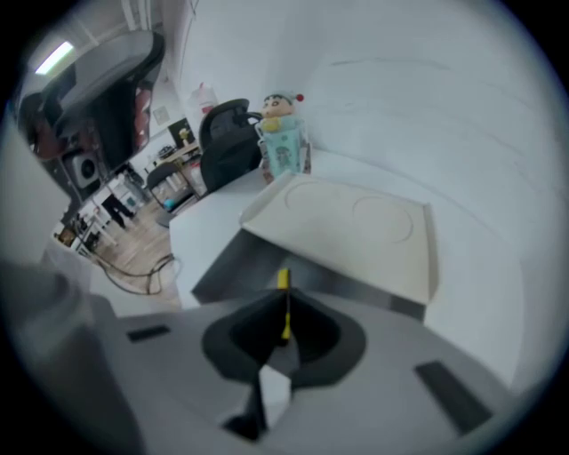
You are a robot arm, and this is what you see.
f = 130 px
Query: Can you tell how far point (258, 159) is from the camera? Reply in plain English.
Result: The distance from the camera to point (258, 159) is 28.1 inches.
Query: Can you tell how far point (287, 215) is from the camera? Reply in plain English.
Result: The distance from the camera to point (287, 215) is 6.7 inches.
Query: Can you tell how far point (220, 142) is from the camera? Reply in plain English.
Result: The distance from the camera to point (220, 142) is 11.6 inches.
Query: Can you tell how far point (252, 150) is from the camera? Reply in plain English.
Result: The distance from the camera to point (252, 150) is 24.6 inches.
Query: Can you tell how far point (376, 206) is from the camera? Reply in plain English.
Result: The distance from the camera to point (376, 206) is 6.1 inches.
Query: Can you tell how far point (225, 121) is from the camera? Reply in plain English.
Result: The distance from the camera to point (225, 121) is 14.8 inches.
